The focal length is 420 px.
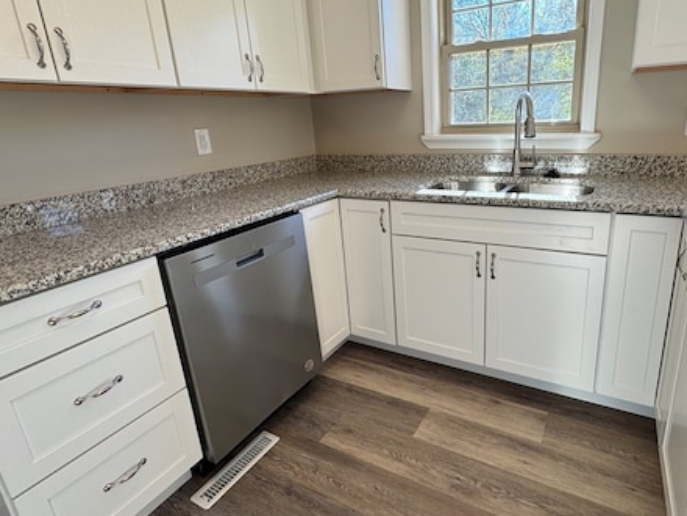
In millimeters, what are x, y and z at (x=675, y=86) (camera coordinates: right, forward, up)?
(1408, 1530, 726)

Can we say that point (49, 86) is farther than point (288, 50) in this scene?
No

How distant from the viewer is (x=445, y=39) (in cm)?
211

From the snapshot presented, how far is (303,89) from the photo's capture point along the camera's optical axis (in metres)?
2.15

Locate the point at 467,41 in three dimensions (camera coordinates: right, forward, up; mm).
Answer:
(662, 2054, 1147)

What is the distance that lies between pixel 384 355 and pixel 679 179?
1613mm

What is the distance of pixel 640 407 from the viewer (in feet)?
5.00

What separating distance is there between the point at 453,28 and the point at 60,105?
178 centimetres

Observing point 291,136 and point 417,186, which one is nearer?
point 417,186

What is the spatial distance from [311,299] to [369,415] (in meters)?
0.55

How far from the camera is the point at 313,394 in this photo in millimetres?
1976

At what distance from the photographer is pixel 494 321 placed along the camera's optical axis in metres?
1.73

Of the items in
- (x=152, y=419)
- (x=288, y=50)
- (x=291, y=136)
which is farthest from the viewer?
(x=291, y=136)

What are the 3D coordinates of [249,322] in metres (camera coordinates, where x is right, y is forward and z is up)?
(-0.33, 1.61, -0.23)

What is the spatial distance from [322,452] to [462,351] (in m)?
0.73

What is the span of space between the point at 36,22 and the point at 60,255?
2.18 ft

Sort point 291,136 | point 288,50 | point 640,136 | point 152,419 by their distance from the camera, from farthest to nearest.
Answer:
1. point 291,136
2. point 288,50
3. point 640,136
4. point 152,419

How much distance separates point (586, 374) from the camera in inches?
62.3

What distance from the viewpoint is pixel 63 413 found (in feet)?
3.99

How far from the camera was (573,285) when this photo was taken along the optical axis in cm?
149

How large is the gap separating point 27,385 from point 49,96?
1.04 metres

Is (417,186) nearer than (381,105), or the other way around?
(417,186)

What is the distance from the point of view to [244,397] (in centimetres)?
165
